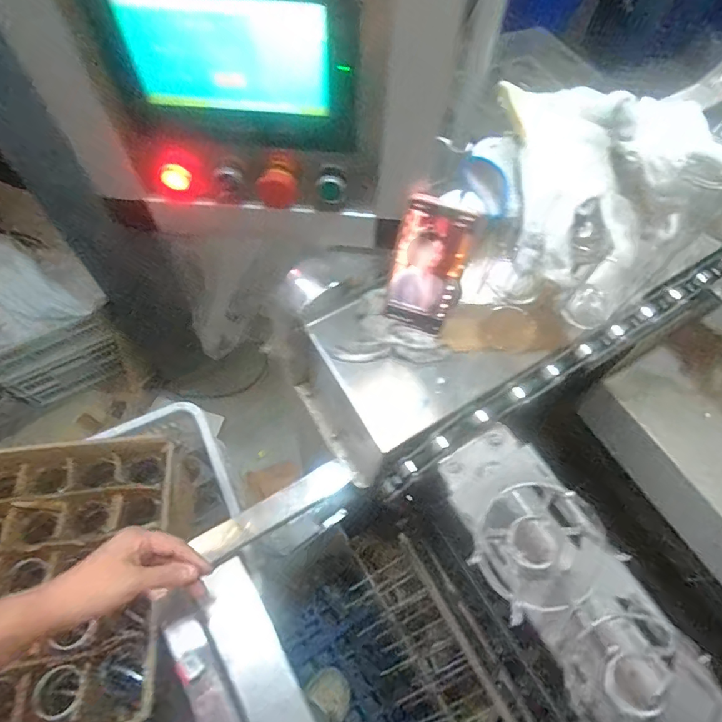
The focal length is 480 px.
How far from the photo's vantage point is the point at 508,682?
0.762 meters

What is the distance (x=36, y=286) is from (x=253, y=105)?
4.437 feet

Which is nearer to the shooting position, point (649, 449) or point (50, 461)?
point (649, 449)

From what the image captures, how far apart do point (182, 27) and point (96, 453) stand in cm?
66.0

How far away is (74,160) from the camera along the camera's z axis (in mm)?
1172

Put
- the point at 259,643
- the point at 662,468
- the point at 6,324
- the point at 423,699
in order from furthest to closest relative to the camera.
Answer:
1. the point at 6,324
2. the point at 423,699
3. the point at 662,468
4. the point at 259,643

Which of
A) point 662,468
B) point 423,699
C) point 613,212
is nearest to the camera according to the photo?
point 613,212

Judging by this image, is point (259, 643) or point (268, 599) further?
point (268, 599)

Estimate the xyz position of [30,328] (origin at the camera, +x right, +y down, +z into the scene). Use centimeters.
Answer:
(-100.3, -9.8, 144.4)

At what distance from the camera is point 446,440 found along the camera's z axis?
0.513 metres

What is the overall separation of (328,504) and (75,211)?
1.143 m

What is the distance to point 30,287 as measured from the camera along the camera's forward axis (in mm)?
1413

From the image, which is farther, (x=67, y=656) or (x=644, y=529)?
(x=644, y=529)

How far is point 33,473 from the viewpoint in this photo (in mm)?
767

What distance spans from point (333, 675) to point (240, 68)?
131.1cm

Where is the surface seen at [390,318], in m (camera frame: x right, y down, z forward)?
(0.035, -0.051, 0.567)

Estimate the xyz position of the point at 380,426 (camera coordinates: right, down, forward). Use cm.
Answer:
(2.5, 8.4, 60.7)

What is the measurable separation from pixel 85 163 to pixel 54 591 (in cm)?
115.0

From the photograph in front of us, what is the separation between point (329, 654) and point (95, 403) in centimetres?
112.1

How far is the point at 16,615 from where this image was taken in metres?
0.382

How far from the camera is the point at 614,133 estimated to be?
0.415m

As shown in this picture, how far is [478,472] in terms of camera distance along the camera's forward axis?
480 millimetres

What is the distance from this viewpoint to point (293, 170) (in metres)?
0.497
